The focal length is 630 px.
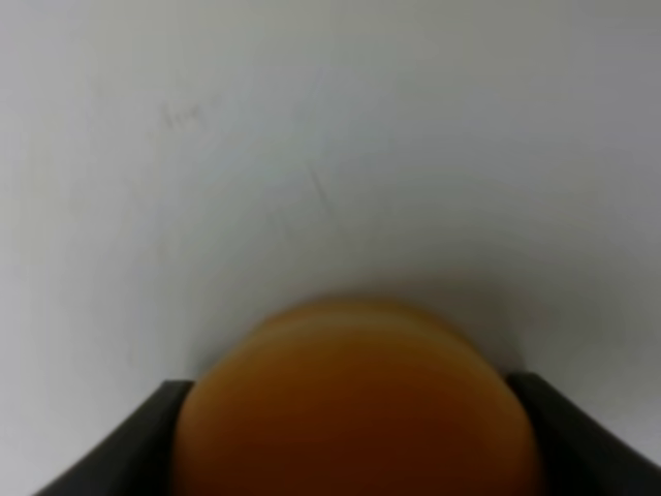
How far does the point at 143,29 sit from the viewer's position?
110 mm

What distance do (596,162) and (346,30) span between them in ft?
0.168

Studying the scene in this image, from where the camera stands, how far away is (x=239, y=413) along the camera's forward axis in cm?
8.8

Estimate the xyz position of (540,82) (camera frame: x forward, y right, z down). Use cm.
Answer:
(11.2, 3.7, -3.0)

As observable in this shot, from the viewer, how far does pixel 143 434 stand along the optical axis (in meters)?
0.095

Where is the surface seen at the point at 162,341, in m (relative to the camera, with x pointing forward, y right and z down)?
(0.126, -0.034, 0.018)

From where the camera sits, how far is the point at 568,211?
11.8 centimetres

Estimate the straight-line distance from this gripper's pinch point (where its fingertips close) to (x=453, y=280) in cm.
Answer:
3.2

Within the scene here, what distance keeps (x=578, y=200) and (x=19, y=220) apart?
10.5cm

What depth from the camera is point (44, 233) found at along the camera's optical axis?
4.71 inches

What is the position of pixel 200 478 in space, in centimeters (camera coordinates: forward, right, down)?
(8.9, -1.8, 3.2)

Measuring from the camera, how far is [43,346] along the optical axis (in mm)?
126

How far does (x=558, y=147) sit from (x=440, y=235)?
26 millimetres

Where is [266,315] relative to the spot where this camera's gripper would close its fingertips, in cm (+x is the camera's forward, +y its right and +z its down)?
(0.4, -1.6, -1.7)

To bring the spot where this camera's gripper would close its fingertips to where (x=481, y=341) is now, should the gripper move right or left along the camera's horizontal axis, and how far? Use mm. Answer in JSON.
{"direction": "right", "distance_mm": 27}

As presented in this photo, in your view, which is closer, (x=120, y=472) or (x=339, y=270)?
(x=120, y=472)

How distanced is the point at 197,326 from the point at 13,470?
52mm

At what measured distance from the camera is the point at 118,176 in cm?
11.7

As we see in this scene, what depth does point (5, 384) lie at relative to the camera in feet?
0.421

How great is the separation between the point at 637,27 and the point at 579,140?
21 millimetres

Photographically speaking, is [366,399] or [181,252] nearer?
[366,399]

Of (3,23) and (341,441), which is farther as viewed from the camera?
(3,23)

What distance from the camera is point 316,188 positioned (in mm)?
117

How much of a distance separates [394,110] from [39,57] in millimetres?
63
